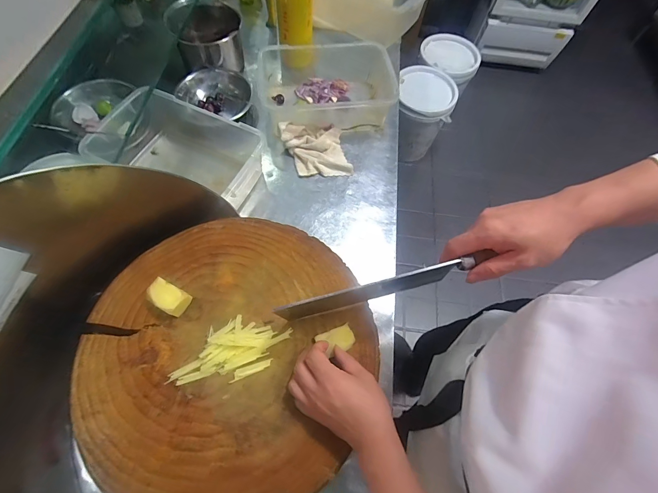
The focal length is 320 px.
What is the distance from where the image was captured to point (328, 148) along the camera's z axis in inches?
28.92

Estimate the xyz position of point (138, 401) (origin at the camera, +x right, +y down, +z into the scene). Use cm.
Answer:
(-24.9, 20.2, 41.4)

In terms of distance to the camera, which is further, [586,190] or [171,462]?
[171,462]

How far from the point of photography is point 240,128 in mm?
649

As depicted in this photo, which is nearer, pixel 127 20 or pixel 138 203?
pixel 138 203

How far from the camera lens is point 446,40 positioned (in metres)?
1.555

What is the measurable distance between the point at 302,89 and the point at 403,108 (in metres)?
0.724

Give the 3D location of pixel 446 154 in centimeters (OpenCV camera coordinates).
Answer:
(78.9, -61.9, 213.7)

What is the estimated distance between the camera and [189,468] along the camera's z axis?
388 mm

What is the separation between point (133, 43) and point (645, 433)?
1198mm

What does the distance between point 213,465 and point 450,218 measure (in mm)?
1397

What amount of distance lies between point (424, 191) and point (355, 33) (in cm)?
97.5

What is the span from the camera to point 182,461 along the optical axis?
39.0 centimetres

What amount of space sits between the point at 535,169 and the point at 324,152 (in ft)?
6.609

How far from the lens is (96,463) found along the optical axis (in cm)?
38.2

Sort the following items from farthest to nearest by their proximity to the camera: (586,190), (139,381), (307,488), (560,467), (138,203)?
1. (138,203)
2. (139,381)
3. (307,488)
4. (586,190)
5. (560,467)

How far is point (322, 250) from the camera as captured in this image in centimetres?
51.6

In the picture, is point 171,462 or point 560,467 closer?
point 560,467

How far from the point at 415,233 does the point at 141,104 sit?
118.8 cm

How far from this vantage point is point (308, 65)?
2.824ft

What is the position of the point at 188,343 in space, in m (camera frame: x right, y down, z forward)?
(-0.200, 0.138, 0.451)

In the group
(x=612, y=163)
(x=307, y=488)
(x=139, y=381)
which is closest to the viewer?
(x=307, y=488)

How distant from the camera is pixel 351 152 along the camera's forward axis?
2.482 ft
